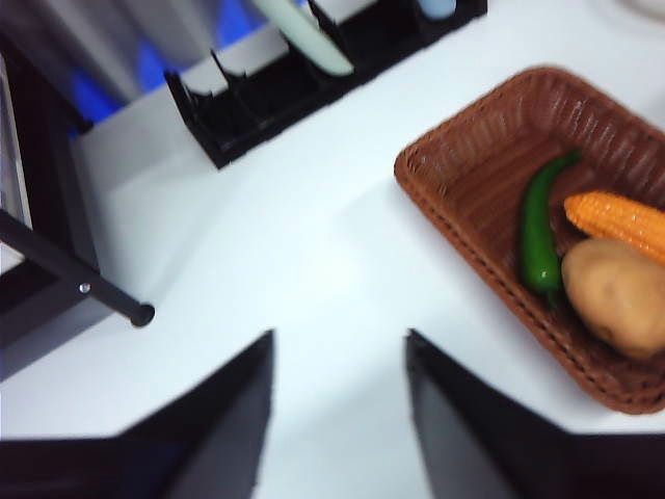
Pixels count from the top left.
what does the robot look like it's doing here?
Probably picking or placing food items in the brown basket.
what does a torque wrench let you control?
How tight a bolt gets
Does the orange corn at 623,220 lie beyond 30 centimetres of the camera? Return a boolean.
true
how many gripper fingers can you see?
Two
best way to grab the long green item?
Gently across its middle
